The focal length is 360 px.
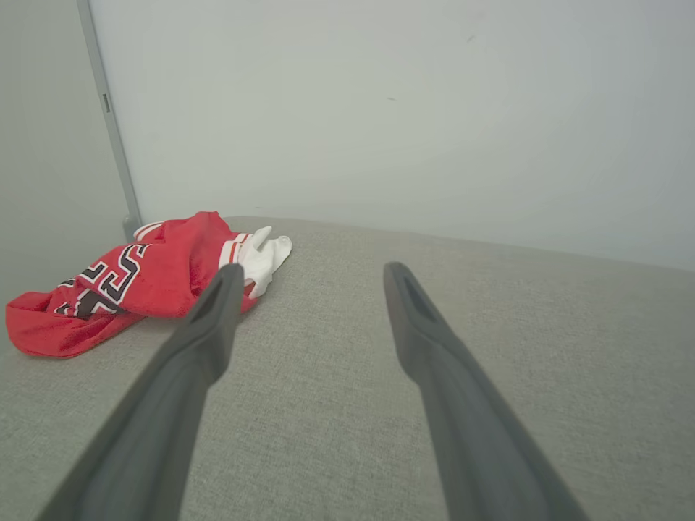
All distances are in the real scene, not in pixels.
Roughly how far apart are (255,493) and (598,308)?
33.7 cm

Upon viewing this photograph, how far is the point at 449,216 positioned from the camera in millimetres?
676

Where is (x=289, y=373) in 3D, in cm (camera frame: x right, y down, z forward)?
(-4.5, 8.5, 26.8)

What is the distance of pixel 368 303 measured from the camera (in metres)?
0.341

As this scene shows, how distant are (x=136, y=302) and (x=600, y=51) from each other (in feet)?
2.228

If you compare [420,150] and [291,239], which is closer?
[291,239]

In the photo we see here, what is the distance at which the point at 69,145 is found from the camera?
2.147 feet

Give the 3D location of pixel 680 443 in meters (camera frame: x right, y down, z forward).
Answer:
(0.210, 0.116, 0.225)

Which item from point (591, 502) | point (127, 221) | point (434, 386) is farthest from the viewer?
point (127, 221)

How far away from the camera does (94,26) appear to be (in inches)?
25.78

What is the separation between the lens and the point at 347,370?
0.271m

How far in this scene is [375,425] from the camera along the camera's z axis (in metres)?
0.234

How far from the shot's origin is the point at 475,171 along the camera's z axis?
62.6 centimetres

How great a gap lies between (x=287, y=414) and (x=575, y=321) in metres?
0.265

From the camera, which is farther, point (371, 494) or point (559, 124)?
point (559, 124)

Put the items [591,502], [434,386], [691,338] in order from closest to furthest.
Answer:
[434,386], [591,502], [691,338]

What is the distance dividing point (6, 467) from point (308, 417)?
19.8 centimetres

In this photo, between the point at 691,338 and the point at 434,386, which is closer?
the point at 434,386

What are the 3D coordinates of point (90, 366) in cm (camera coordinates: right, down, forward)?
(-21.1, 8.8, 27.4)

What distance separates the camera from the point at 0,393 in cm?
25.4

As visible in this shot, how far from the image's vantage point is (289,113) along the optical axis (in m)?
0.659

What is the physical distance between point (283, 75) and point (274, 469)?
0.629 meters

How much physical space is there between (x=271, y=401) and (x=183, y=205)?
708mm
